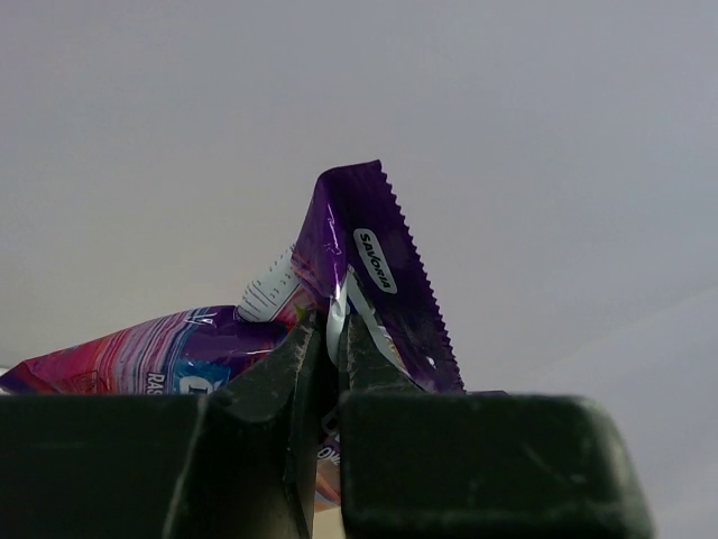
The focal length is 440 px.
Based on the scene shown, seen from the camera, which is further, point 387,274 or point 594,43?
point 594,43

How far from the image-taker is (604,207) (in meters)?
0.464

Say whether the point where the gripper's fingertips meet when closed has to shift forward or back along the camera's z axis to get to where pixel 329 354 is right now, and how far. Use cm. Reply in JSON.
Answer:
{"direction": "back", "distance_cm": 2.6}

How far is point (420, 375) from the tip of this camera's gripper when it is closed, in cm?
3.7

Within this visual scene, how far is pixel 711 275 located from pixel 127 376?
0.746 metres

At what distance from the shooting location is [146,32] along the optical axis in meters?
0.248

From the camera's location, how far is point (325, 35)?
27.5 cm

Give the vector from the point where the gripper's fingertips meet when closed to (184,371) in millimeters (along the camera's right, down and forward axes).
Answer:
(-57, 20, 15)

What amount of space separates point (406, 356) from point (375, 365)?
0.200ft

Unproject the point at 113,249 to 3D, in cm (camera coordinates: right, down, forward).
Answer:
(-19.5, -2.0, 36.1)

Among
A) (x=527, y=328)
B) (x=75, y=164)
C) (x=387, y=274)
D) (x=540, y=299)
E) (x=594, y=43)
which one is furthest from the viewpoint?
(x=527, y=328)

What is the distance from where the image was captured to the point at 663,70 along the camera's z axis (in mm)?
361

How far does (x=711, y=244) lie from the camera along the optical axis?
0.553m

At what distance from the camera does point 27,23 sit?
0.761 feet

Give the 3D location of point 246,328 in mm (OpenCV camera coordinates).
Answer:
(-40, 21, 170)

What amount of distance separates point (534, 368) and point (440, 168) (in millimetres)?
504

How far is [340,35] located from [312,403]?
0.255 meters

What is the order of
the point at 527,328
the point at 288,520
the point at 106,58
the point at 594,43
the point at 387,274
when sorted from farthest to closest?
the point at 527,328, the point at 594,43, the point at 106,58, the point at 387,274, the point at 288,520

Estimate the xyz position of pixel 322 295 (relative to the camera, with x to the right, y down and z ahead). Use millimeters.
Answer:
(-9, 7, 139)

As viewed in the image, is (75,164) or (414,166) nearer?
(75,164)

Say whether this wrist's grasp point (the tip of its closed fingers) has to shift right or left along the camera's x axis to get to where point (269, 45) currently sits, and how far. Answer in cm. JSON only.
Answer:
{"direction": "left", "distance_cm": 4.4}

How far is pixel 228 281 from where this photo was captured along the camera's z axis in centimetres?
42.4

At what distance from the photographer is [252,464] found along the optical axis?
5.2 centimetres

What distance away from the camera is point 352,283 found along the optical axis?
142 millimetres

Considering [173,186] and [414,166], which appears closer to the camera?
[173,186]

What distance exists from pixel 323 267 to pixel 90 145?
24.5 cm

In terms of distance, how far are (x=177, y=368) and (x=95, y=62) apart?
20.1 cm
